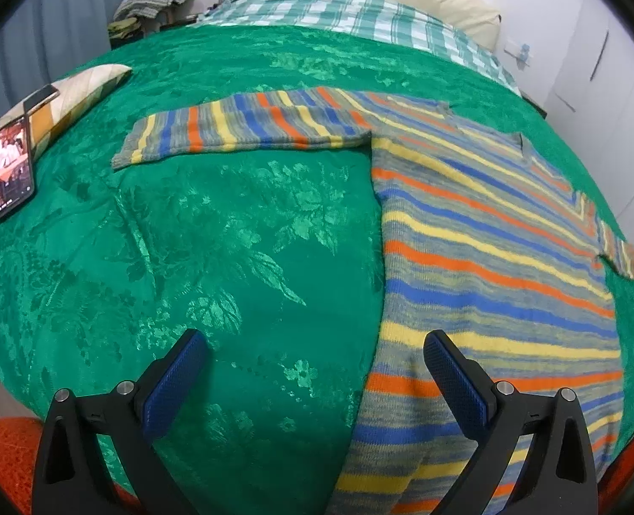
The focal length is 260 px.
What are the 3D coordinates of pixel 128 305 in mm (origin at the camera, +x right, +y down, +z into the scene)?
(-112, 29, 125)

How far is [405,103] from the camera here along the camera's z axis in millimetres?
316

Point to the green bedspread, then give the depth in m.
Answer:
(215, 246), 0.154 m

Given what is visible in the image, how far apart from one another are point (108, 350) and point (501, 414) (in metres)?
0.181

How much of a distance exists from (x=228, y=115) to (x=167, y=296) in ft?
0.635

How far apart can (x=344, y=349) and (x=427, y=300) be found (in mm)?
60

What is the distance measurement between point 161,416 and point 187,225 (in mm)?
127

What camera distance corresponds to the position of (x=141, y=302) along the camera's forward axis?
12.8 centimetres

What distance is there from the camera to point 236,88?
27.8 centimetres

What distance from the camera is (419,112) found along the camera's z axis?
30.5 centimetres

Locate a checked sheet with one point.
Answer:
(351,13)

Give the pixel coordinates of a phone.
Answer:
[11, 166]

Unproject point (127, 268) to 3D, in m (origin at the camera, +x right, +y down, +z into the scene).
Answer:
(-0.122, 0.008, 0.137)

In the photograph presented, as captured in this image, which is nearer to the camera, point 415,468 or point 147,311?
point 415,468

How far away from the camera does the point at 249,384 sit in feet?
0.384

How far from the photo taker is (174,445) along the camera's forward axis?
0.300ft

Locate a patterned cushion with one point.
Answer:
[75,98]

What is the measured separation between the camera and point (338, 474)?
0.098 metres

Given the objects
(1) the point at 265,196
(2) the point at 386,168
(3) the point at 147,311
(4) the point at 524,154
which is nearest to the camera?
(3) the point at 147,311

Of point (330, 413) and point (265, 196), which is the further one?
point (265, 196)

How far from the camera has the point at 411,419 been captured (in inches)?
4.39
